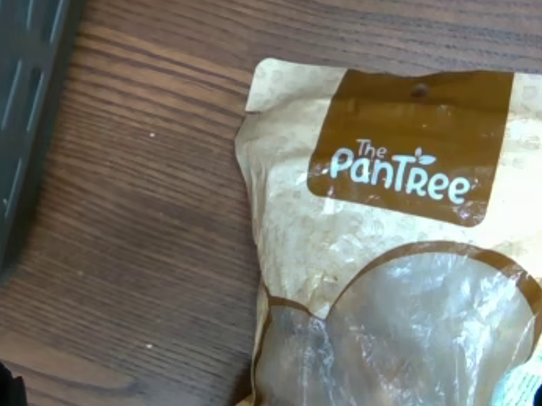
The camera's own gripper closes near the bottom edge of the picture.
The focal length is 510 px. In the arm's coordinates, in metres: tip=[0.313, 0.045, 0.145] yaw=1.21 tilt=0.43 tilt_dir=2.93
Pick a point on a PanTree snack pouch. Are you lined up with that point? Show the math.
PanTree snack pouch: at (442, 182)
Spot straight below the gripper: (277, 288)
Offset right in the picture ≈ 0.062 m
Offset up in the picture ≈ 0.043 m
Picture right, in the arm's axes = (cos(yaw), sin(yaw)) = (cos(1.21), sin(1.21)) = (0.353, 0.936)
Picture up, in the arm's axes = (-sin(yaw), cos(yaw)) = (-0.936, 0.353)
Move = offset right × picture right + offset up × picture up = 0.062 × (0.353, 0.936) + 0.043 × (-0.936, 0.353) = (-0.018, 0.073) m
New position = tip + move = (0.313, 0.045) + (-0.018, 0.073) = (0.295, 0.118) m
Length of the move = √((-0.018)² + 0.073²) = 0.075 m
Lined up (within 0.02 m)? 0.075 ≥ 0.02, so no
